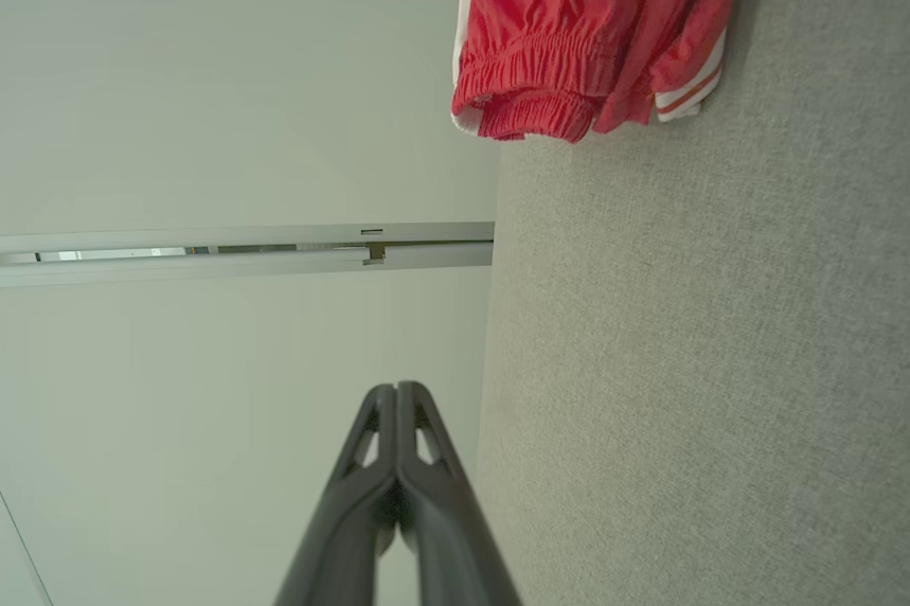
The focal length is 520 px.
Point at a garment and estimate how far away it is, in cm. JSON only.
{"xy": [585, 49], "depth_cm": 19.2}
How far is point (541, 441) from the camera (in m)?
0.395
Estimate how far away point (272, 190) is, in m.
0.799
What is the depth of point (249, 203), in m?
0.808
